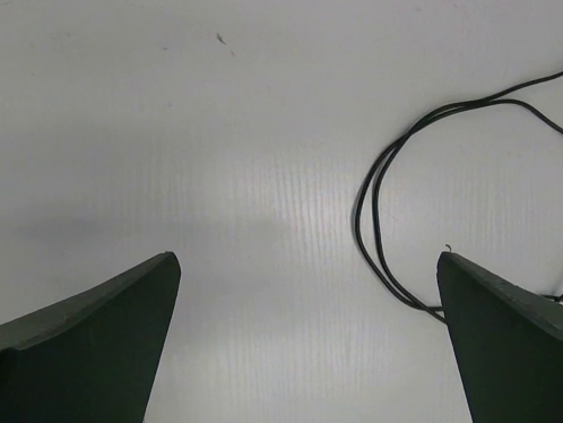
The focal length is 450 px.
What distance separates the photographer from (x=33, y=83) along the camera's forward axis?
0.25 metres

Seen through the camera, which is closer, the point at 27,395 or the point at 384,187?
the point at 27,395

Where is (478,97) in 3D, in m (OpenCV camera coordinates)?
(0.139, -0.080, 0.302)

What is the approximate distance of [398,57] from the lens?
0.952 ft

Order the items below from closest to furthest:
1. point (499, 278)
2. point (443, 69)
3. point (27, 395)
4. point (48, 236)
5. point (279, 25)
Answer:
1. point (27, 395)
2. point (499, 278)
3. point (48, 236)
4. point (279, 25)
5. point (443, 69)

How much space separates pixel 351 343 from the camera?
0.948 feet

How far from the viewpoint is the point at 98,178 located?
0.26m

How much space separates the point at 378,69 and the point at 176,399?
0.24 metres

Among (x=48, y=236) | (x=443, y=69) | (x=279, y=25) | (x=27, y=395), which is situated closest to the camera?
(x=27, y=395)

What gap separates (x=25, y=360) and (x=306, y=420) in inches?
9.65

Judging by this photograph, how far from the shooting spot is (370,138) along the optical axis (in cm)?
28.8

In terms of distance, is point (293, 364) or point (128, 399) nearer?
point (128, 399)

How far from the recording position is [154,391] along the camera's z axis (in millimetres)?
268

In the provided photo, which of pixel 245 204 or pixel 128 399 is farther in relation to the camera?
pixel 245 204

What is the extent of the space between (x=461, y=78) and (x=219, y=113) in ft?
0.55

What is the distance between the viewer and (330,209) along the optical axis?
0.28 meters

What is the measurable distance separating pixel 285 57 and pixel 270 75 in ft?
0.05

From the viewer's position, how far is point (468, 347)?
0.390ft

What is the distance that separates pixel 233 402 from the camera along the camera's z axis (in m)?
0.28

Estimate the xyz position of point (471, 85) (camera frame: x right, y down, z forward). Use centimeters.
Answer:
(13.3, -8.8, 30.1)

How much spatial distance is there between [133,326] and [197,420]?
185 millimetres

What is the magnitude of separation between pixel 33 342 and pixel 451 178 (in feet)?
0.90

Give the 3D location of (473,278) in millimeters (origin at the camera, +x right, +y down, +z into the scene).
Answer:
(52, 18, 117)
